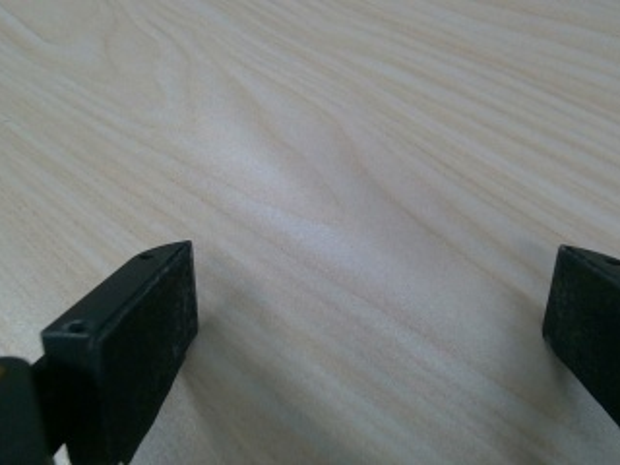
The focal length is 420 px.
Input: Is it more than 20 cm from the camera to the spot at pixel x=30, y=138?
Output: Nope.
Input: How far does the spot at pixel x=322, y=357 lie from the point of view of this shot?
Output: Roughly 3.9 in.
